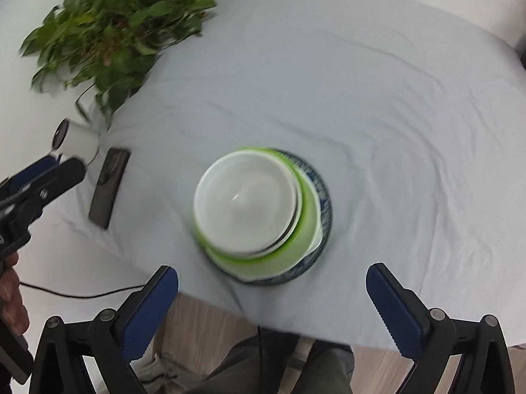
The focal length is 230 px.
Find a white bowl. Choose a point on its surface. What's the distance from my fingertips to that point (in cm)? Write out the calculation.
Where the fingertips would meet: pixel (272, 261), depth ≈ 12.9 cm
White bowl: pixel (244, 204), depth ≈ 19.7 cm
Forward = object depth − fingertip depth = 19.7 − 12.9 = 6.8 cm
Right of the fingertips ≈ -2.3 cm
Down from the fingertips ≈ -3.2 cm
Total distance = √(forward² + right² + down²) = √(6.8² + (-2.3)² + (-3.2)²) = 7.9 cm
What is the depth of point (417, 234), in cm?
20.8
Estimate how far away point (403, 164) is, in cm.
22.8
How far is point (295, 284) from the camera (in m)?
0.23
